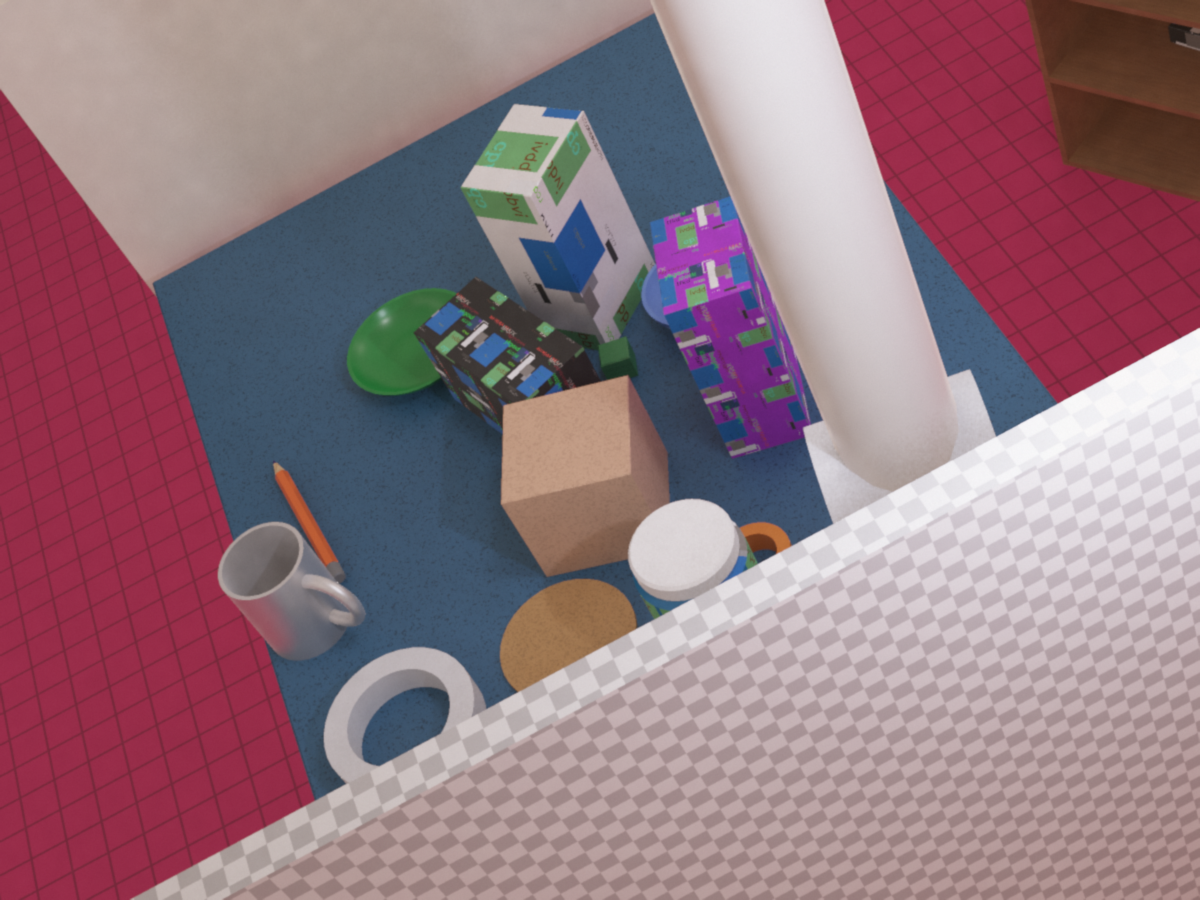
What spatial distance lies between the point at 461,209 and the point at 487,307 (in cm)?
23.3

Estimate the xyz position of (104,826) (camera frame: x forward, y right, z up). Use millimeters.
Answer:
(2539, -622, -472)

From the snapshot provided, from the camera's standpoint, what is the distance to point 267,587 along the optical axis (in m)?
1.484

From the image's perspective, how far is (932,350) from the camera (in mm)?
1061

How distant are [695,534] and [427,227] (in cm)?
56.8

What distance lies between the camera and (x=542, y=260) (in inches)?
58.47

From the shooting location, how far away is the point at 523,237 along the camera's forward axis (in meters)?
1.471

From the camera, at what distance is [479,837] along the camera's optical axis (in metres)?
0.771

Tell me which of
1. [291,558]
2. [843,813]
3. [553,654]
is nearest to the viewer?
[843,813]

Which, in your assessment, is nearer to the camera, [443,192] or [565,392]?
[565,392]

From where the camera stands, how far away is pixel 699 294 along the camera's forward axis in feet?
4.357

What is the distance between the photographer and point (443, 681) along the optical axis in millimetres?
1379

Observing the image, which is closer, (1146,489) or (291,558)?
(1146,489)

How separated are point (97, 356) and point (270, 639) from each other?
1.770m

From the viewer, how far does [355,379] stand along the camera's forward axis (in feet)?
5.241

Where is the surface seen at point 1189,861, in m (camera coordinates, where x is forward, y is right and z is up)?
(0.984, 0.287, -0.200)

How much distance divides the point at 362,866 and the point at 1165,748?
0.373 m
